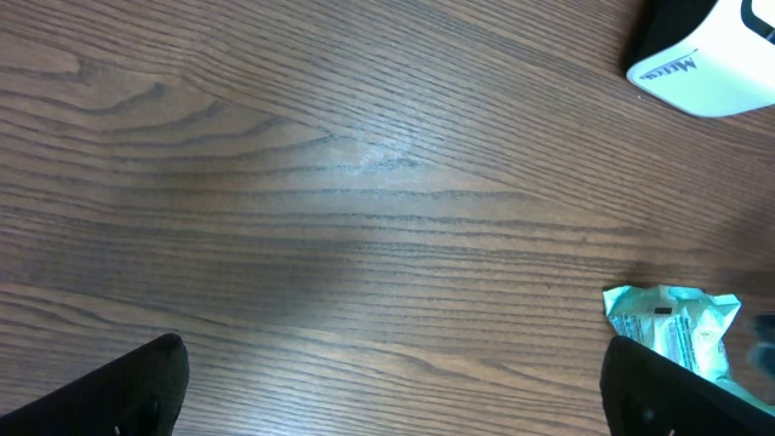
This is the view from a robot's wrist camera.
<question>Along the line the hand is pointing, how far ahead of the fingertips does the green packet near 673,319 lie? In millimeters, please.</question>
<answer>121</answer>
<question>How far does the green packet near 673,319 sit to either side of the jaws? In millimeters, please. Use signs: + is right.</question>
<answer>179</answer>
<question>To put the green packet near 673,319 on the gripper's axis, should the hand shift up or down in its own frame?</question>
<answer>down</answer>
